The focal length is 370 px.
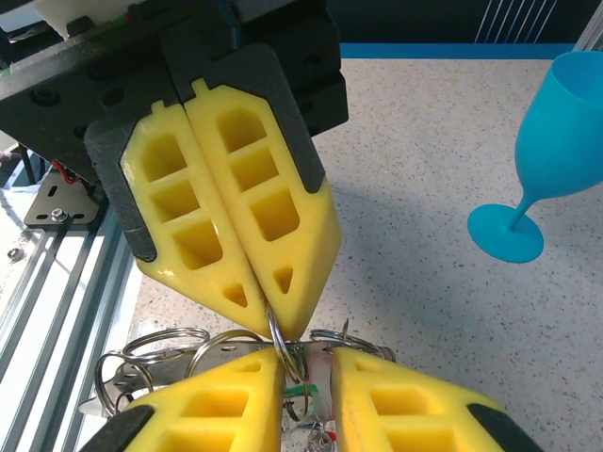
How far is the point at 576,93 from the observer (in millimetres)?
278

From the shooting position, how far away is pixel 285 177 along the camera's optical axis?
0.090 metres

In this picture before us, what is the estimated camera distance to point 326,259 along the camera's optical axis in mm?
94

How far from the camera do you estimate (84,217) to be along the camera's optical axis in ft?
1.166

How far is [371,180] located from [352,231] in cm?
7.8

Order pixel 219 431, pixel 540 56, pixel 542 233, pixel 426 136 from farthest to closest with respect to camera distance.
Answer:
pixel 540 56, pixel 426 136, pixel 542 233, pixel 219 431

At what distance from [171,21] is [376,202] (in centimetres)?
31.9

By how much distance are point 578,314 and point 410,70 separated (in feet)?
1.361

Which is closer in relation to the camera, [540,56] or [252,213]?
[252,213]

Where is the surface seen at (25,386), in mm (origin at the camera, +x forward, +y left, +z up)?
(268, 204, -115)

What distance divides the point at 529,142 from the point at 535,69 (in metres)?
0.411

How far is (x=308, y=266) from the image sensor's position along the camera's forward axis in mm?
88

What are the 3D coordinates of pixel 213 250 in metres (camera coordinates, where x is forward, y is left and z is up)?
(0.097, 0.023, -0.006)

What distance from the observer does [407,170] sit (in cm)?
42.5

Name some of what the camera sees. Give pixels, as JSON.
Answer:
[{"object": "keyring", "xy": [275, 339]}]

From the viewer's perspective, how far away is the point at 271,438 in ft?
0.223

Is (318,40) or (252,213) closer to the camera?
(252,213)

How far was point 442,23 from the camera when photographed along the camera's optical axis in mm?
623
